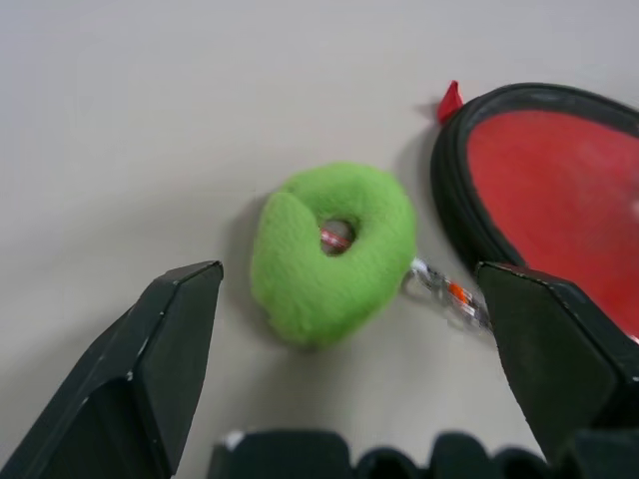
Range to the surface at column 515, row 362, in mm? 85
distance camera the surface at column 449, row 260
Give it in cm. 16.4
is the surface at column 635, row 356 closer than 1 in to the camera Nope.
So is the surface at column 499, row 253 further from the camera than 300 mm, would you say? Nope.
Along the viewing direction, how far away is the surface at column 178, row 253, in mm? 143
